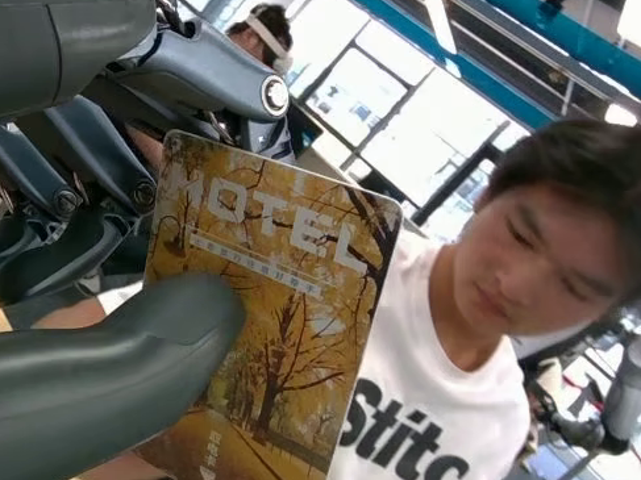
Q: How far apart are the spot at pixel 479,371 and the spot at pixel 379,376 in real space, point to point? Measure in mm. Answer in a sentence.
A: The 3D distance between the spot at pixel 479,371 and the spot at pixel 379,376 comes to 131 millimeters.
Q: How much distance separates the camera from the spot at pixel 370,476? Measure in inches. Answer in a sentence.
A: The spot at pixel 370,476 has a depth from the camera of 26.5 inches.
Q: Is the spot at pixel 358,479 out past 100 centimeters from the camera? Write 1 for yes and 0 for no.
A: 0
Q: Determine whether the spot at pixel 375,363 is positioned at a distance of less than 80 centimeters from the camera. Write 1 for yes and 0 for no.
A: 1
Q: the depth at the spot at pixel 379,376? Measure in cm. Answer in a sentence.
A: In camera coordinates, the spot at pixel 379,376 has a depth of 66.1 centimeters.
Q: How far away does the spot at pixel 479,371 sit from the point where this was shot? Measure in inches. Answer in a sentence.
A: The estimated depth of the spot at pixel 479,371 from the camera is 28.0 inches.
